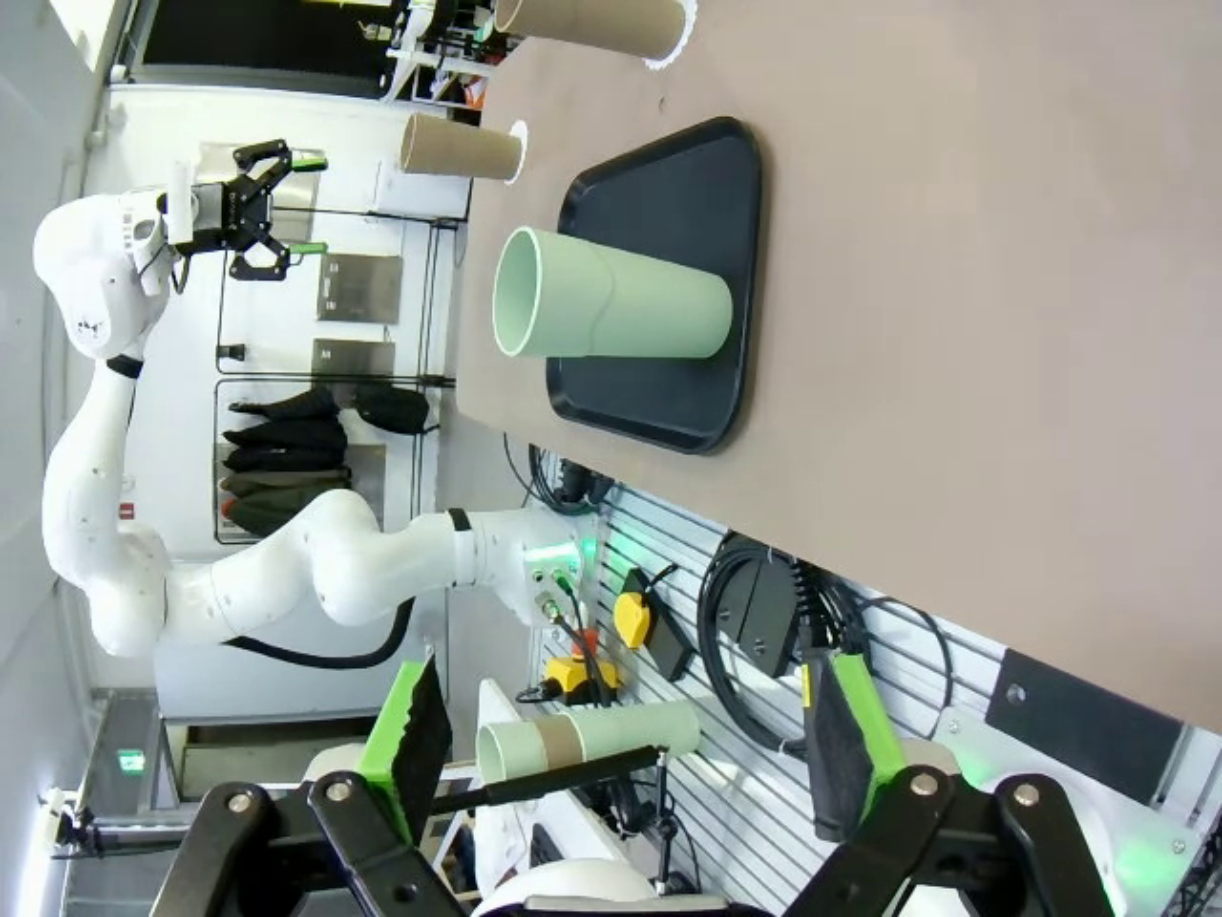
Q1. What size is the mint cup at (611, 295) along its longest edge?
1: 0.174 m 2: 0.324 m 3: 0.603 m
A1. 1

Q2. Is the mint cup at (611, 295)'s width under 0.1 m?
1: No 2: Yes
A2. 2

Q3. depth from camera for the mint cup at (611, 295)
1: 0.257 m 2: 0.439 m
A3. 2

